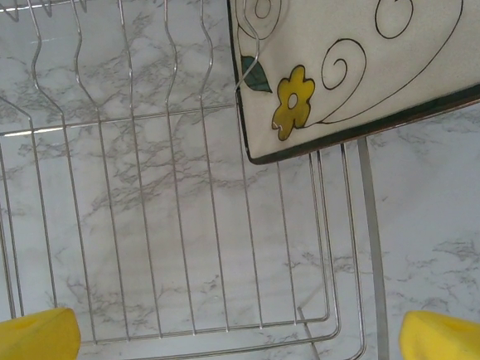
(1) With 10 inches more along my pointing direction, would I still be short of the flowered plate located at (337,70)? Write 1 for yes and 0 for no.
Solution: 0
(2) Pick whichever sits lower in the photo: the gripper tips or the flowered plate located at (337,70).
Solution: the gripper tips
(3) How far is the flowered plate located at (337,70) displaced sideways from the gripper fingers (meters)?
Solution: right 0.054
